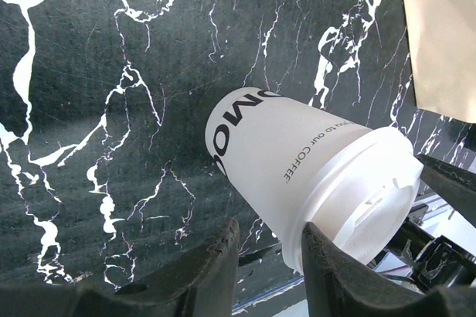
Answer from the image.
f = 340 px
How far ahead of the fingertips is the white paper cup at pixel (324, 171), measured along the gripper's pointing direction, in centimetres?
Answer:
1.2 centimetres
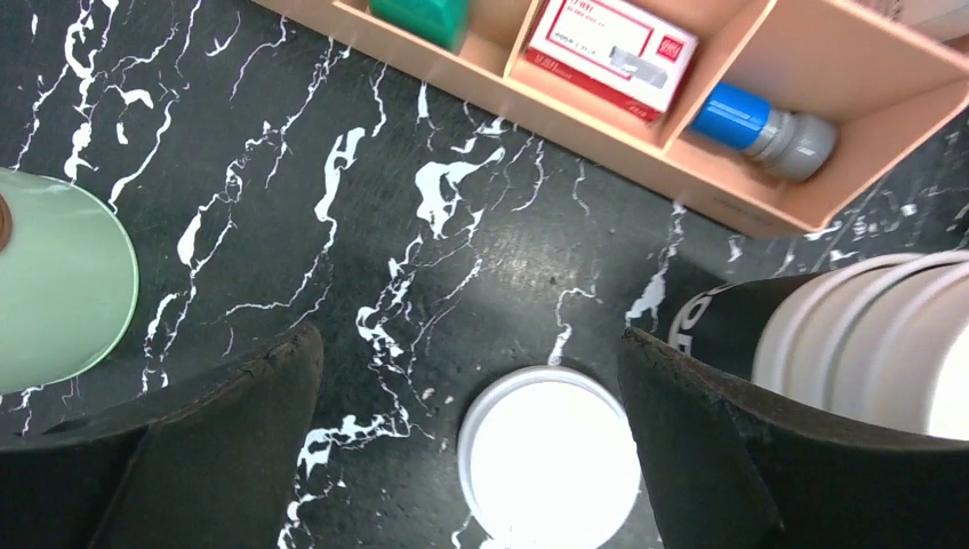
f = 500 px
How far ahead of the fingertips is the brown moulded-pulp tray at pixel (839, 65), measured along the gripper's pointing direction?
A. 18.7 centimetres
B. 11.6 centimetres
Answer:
B
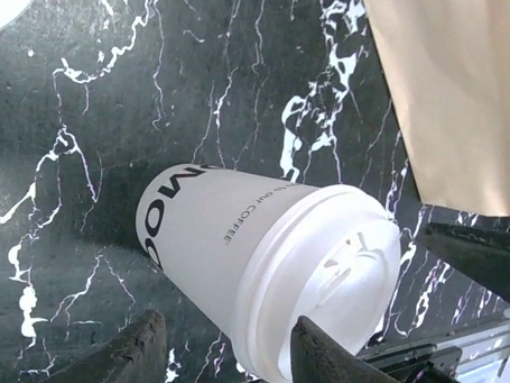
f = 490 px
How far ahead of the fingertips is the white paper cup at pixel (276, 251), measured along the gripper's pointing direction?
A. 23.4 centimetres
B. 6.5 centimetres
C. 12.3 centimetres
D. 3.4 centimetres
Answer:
D
